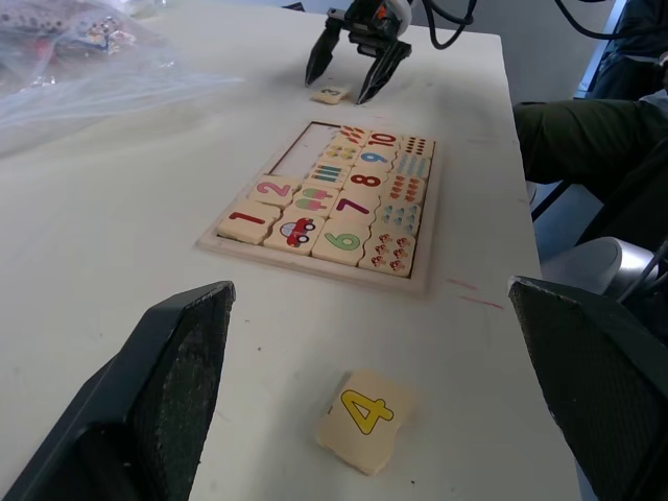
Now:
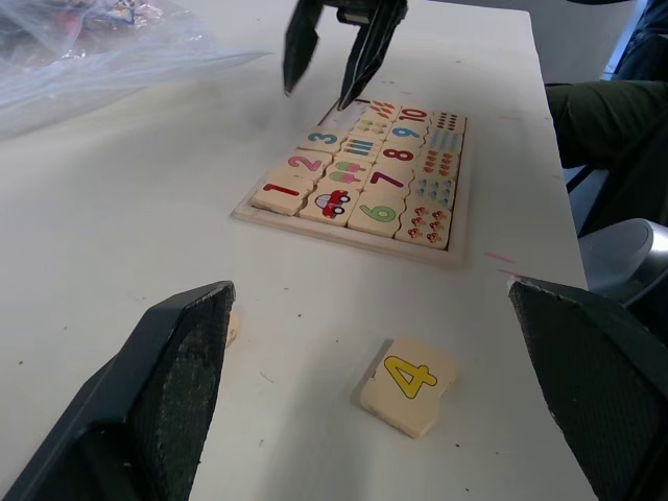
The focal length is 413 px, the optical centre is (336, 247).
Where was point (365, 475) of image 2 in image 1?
out of view
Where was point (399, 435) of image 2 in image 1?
[353, 473]
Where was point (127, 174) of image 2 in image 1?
[92, 205]
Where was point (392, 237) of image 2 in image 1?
[356, 265]
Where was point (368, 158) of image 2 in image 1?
[336, 184]
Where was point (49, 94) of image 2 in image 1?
[16, 122]
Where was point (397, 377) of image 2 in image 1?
[353, 412]
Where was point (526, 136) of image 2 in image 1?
[493, 159]
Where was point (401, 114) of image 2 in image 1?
[370, 139]
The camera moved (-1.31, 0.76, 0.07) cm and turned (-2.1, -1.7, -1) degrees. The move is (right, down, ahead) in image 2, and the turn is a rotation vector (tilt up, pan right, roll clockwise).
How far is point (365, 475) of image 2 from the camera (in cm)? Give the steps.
In image 1: out of view, so can't triangulate
Depth by eye ≈ 13.5 cm
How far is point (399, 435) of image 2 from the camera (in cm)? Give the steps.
In image 1: (353, 473)
Lens distortion: small
Without the rotation = (353, 473) rotated by (2.1, 1.7, 1) degrees = (361, 454)
Disparity in x = 361 - 399 = -38 px
Pixels from centre = 361 - 336 = 25 px
Depth = (focal length × move right - pixels from centre × move ahead) / disparity = (413 × (-1.31) - 25 × 0.07) / (-38) = (-541.03 - 1.75) / (-38) = -542.78 / (-38) = 14.3 cm
